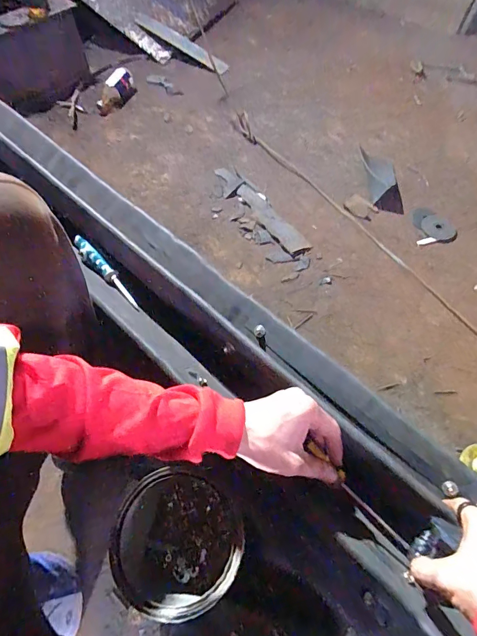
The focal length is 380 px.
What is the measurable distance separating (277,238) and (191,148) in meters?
0.484

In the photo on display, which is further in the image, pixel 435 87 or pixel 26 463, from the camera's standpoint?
pixel 435 87

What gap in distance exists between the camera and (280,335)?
0.529 meters

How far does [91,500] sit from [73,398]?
449 millimetres

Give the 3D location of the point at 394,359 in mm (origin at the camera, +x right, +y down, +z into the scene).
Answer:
(340, 91, 833)

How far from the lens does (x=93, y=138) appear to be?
1.194 metres

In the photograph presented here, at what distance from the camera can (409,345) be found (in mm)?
858

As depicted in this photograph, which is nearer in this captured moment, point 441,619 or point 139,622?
point 441,619

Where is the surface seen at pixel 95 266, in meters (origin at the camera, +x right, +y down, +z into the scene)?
(-0.218, -0.079, 0.581)

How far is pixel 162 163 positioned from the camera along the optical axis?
122.5 centimetres

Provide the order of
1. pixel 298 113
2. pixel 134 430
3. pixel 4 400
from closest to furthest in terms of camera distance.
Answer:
pixel 4 400 < pixel 134 430 < pixel 298 113

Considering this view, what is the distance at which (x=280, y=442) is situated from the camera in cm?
35.5

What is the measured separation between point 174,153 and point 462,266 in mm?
922

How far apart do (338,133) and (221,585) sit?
1285 mm

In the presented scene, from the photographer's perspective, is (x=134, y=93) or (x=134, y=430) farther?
(x=134, y=93)

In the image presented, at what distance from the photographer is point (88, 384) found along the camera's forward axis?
0.325 meters

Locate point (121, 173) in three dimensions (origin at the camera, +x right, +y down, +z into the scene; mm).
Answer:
(-335, -414, 1097)

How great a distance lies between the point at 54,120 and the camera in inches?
49.32

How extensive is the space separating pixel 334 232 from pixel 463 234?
32.5cm

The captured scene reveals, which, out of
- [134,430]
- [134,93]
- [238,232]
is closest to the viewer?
[134,430]

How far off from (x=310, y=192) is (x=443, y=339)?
1.856 feet

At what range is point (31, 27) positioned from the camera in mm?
1208

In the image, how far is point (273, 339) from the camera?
0.530 meters
